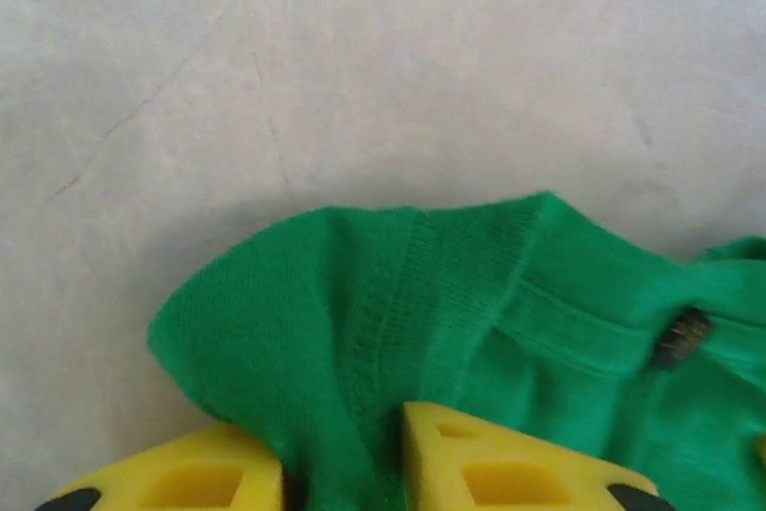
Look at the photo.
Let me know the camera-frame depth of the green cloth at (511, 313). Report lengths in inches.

4.0 in

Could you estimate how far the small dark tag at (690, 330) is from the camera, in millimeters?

119 mm

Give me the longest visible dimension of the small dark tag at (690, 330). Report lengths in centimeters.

1.5 cm

